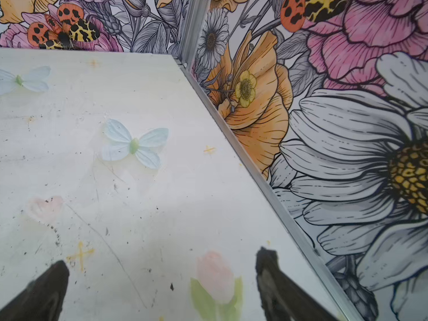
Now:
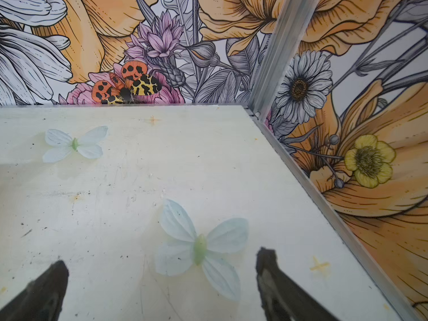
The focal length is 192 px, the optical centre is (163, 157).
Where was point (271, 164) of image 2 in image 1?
[188, 96]
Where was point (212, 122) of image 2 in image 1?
[145, 66]
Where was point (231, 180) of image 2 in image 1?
[158, 106]
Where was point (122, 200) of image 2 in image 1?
[72, 120]
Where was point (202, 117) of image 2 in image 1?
[137, 62]
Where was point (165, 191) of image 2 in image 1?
[107, 113]
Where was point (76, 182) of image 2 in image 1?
[28, 109]
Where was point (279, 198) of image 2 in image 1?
[190, 116]
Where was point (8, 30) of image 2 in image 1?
out of view
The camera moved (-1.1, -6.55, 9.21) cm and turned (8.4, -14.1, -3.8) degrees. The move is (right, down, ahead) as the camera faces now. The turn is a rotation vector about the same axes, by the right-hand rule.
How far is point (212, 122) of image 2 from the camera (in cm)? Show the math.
In image 1: (145, 66)
Lens distortion: small, but non-square pixels can throw off triangulation
Estimated depth ≈ 36.5 cm
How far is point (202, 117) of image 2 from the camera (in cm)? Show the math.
In image 1: (137, 62)
Lens distortion: small, but non-square pixels can throw off triangulation
Estimated depth ≈ 37.2 cm
